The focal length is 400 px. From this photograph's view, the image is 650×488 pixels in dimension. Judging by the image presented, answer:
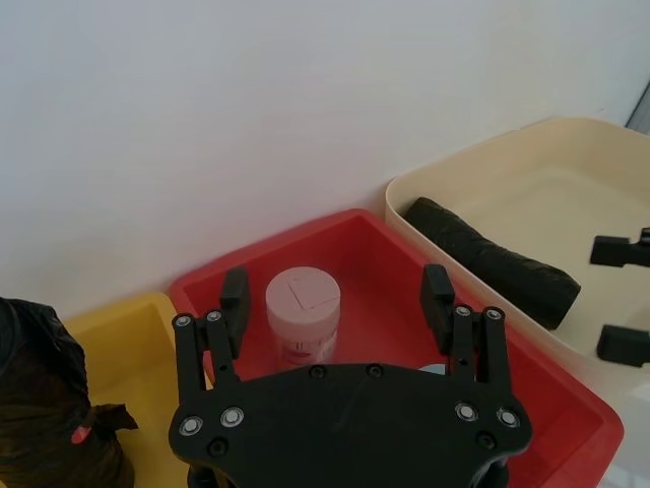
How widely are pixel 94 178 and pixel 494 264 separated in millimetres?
307

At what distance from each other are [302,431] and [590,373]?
0.739 ft

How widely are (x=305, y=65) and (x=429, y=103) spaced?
6.00 inches

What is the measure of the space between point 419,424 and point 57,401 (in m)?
0.146

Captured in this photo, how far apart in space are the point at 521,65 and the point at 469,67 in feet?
0.301

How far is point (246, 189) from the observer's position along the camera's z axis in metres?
0.295

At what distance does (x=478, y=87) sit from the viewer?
0.410m

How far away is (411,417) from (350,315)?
0.843 ft

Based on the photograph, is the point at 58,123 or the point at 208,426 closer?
the point at 208,426

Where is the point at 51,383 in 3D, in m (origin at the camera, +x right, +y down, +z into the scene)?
(-0.107, 0.054, 0.156)

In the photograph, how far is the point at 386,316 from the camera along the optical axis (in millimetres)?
360

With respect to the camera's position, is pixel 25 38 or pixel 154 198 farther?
pixel 154 198

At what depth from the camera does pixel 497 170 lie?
500mm

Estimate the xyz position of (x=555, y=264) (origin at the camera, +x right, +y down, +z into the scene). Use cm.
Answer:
(26.1, 2.2, 44.8)

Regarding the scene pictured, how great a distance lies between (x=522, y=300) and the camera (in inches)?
13.23

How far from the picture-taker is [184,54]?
8.74 inches

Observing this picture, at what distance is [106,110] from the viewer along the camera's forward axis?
0.693 feet

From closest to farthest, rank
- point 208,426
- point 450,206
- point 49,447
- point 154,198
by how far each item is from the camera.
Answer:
point 208,426 → point 49,447 → point 154,198 → point 450,206

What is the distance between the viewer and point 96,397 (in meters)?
0.284

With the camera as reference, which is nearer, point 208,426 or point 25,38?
point 208,426

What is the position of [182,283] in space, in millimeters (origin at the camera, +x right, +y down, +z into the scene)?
(-102, 27, 286)

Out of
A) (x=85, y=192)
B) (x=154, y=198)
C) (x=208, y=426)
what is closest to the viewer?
(x=208, y=426)

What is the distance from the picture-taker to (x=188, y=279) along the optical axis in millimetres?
290
